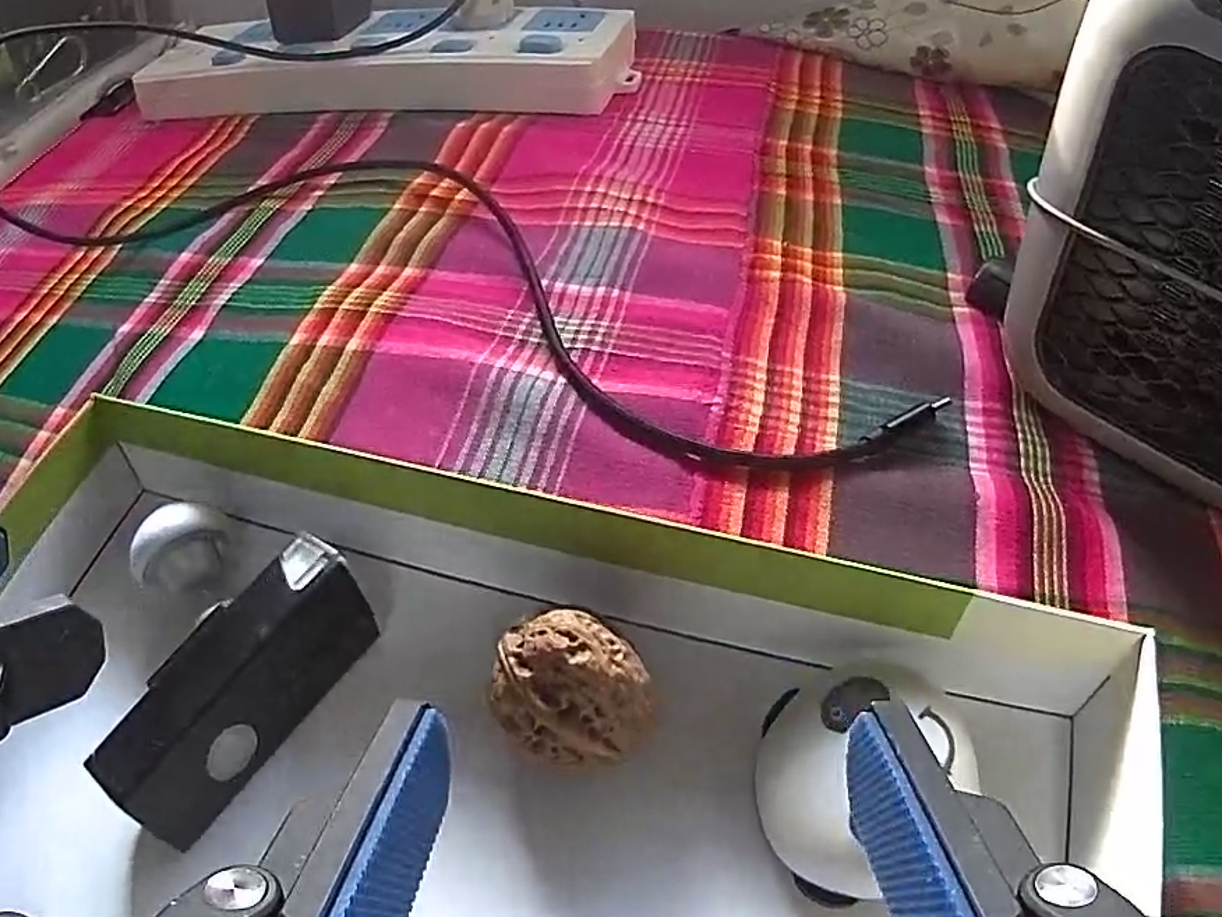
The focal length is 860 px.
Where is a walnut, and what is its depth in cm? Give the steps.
Location: (574, 690)
Edge pixels: (502, 638), (641, 746)
Span in pixels = √((641 − 502)² + (746 − 638)²) = 176 px
True span ≈ 3.1 cm
Distance = focal length × true span ÷ span in pixels = 860 × 3.1 ÷ 176 = 15.1 cm
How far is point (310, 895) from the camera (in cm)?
7.5
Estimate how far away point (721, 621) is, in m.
0.168
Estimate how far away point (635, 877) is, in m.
0.146
